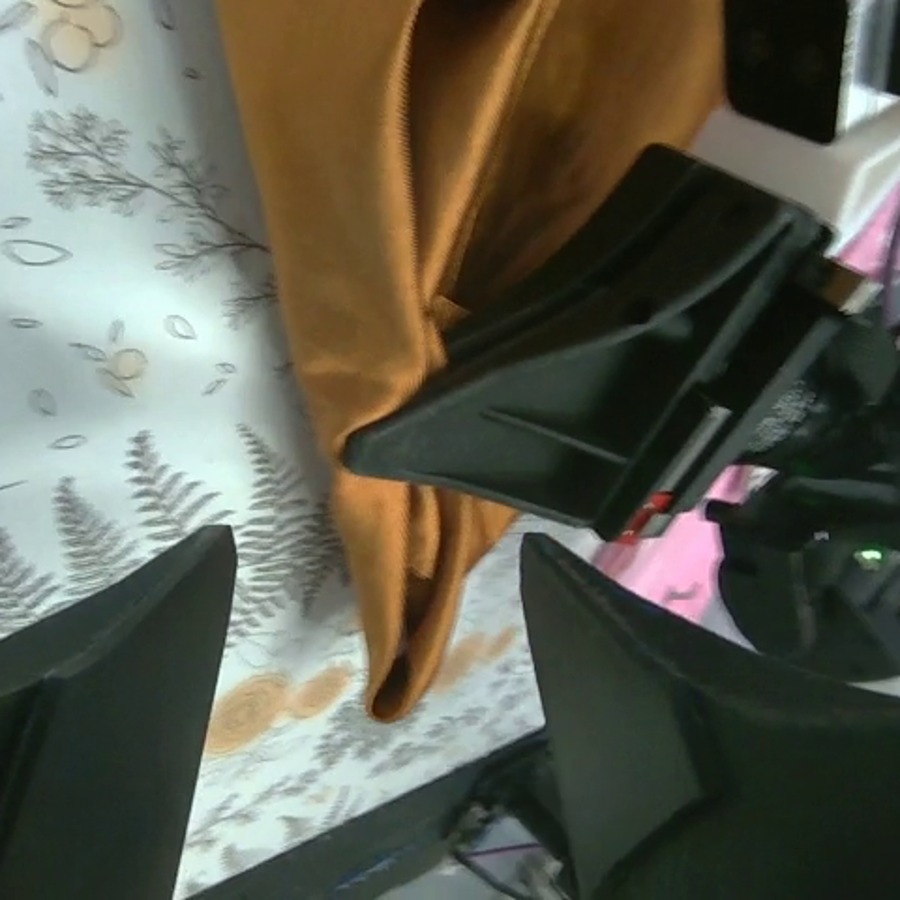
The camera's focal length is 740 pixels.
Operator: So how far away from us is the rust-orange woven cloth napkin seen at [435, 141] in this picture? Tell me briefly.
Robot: Roughly 14.3 cm from the viewpoint.
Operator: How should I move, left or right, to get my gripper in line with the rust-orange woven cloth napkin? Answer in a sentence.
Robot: It's right for the rust-orange woven cloth napkin.
